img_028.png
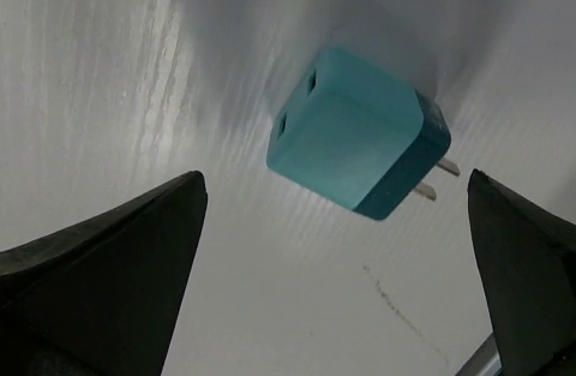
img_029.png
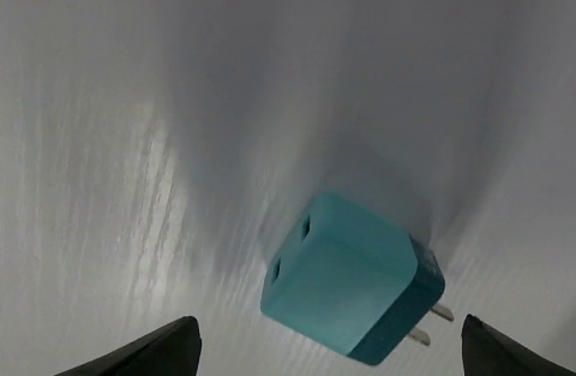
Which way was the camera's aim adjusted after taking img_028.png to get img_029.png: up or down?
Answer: up
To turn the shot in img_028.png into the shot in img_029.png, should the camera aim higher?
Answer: yes
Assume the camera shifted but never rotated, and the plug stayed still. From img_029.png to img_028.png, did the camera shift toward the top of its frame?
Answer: no
